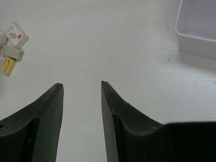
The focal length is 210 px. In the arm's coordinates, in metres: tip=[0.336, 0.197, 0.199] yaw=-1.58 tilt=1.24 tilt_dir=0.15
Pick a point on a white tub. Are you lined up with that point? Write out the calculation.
White tub: at (214, 21)
Spot straight below the gripper: (139, 108)
Gap right in the image ~ 0.110 m
Gap up in the image ~ 0.096 m
Image right, in the arm's axes = (cos(yaw), sin(yaw)) = (cos(-1.58), sin(-1.58)) = (-0.009, -1.000)
Image up, in the arm's axes = (-sin(yaw), cos(yaw)) = (1.000, -0.009)
Move = gap right * image right + gap up * image up = 0.110 * (-0.009, -1.000) + 0.096 * (1.000, -0.009) = (0.095, -0.111) m
Target = tip + move = (0.336, 0.197) + (0.095, -0.111) = (0.431, 0.086) m
Distance to move = sqrt(0.095**2 + (-0.111)**2) = 0.146 m
Lined up (within 0.02 m)? 0.146 >= 0.02, so no
